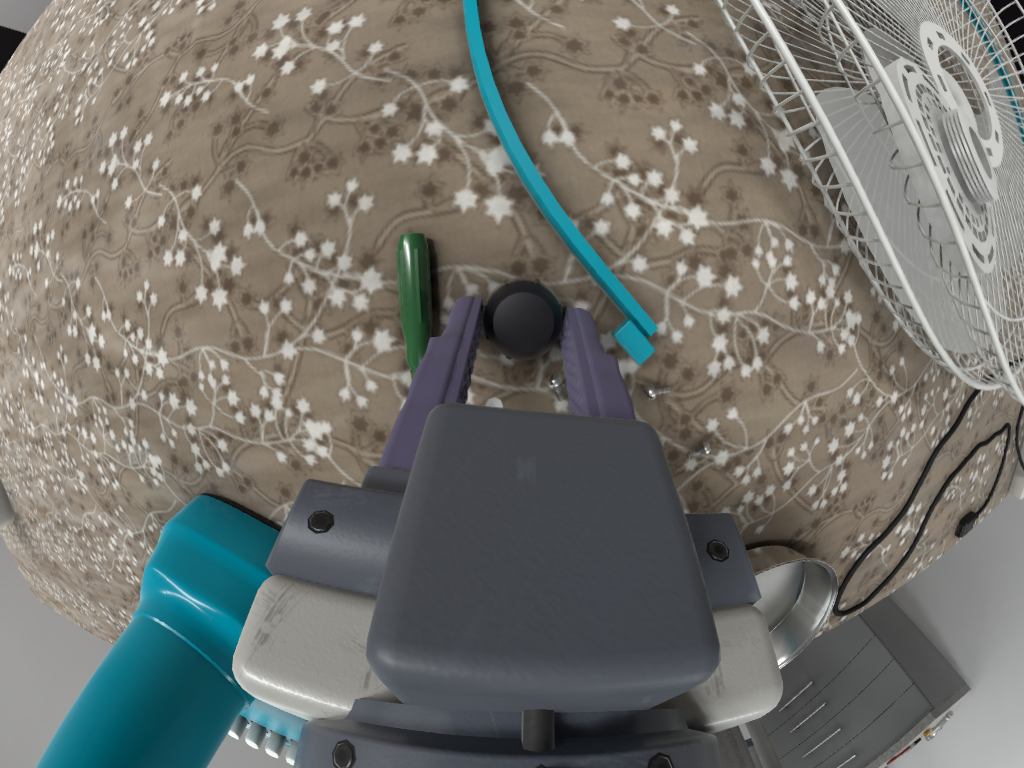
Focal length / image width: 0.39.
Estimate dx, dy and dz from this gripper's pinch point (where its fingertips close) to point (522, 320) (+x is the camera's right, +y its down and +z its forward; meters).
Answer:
(-0.001, 0.002, -0.013)

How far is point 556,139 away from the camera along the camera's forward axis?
15.6 centimetres

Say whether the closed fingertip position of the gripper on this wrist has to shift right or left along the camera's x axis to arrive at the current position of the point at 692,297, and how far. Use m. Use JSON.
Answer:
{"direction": "right", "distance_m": 0.082}

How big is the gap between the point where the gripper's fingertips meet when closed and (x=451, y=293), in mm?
36

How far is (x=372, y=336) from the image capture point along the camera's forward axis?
0.180 m

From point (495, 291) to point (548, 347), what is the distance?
0.032 meters

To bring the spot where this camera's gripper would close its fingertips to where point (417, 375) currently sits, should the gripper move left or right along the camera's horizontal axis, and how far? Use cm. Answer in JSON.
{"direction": "left", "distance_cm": 3.1}

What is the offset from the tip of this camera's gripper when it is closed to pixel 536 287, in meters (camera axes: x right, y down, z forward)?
(0.005, -0.011, -0.012)

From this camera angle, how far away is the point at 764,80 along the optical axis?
10.1 centimetres

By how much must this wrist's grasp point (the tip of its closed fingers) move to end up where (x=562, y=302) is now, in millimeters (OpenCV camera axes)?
(18, -10, 9)

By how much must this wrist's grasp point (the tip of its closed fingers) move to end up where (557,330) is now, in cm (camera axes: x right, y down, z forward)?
(1.4, 0.6, -0.9)

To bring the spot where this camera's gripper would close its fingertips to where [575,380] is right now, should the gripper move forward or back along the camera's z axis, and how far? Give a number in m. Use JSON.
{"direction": "back", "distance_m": 0.040}

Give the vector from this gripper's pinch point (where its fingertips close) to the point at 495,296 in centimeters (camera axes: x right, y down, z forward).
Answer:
(-1.1, -0.8, -1.1)

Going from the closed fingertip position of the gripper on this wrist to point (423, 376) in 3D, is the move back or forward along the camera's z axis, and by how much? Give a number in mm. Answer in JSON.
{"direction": "back", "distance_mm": 57}

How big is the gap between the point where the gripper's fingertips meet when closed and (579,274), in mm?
35

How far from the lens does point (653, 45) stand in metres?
0.140

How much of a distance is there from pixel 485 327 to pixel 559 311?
0.100ft

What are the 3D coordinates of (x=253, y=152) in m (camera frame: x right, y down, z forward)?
(-0.136, -0.122, 0.153)

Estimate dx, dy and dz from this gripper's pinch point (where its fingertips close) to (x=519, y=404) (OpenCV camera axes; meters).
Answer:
(-0.001, 0.037, 0.022)

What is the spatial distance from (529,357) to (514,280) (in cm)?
3.3
